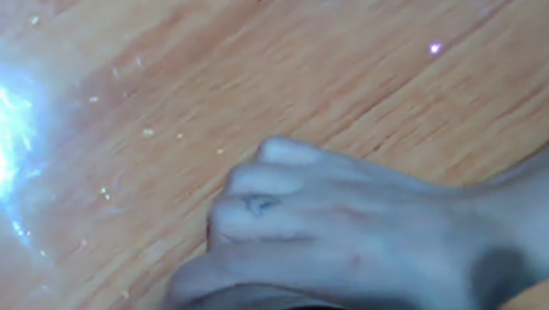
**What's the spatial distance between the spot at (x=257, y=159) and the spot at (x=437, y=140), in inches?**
3.1

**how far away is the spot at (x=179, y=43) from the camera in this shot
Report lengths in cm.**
31.9

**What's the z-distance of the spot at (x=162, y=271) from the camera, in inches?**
12.3

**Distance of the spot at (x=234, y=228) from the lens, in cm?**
29.0

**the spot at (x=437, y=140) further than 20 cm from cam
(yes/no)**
yes

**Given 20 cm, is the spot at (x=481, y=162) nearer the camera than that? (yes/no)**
no

